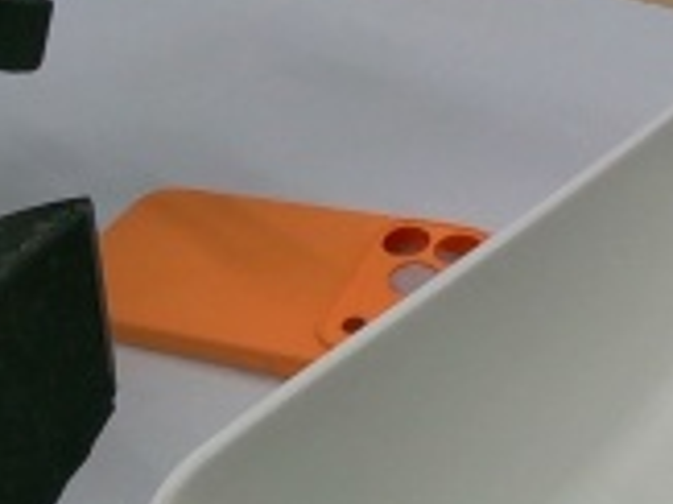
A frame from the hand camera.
the depth at point column 501, row 187?
About 0.350m
How long would a straight line from point column 501, row 187 to point column 650, row 109 be?
About 0.086m
How far from the camera would you say point column 150, row 274 is?
About 0.325m
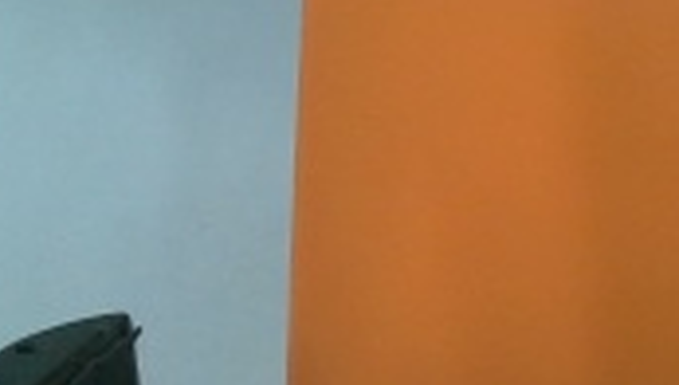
the depth at point column 52, row 186?
About 0.233m
How long would a straight line from point column 166, row 261 to point column 539, row 343 be?
About 0.136m
How far from the camera would you say point column 166, row 261 is?
About 0.214m
